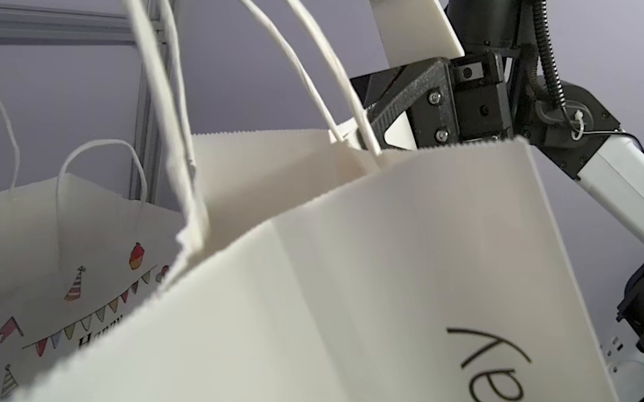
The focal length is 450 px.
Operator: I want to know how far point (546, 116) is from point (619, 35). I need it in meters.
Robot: 0.433 m
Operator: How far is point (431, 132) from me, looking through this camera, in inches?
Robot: 9.5 in
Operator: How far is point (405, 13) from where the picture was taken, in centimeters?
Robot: 24.3 cm
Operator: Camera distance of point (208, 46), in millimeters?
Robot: 846 mm
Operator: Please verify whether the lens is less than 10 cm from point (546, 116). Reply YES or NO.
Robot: NO
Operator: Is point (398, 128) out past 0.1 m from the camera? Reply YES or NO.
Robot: YES
